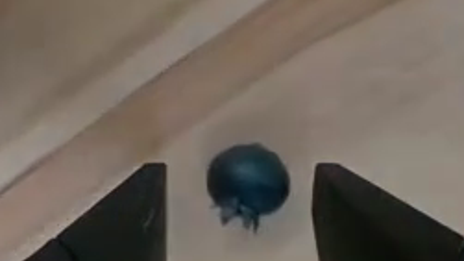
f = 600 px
The small dark blue berry is approximately 1.5 centimetres in width.
The range from the camera to the small dark blue berry is 11.2 centimetres.
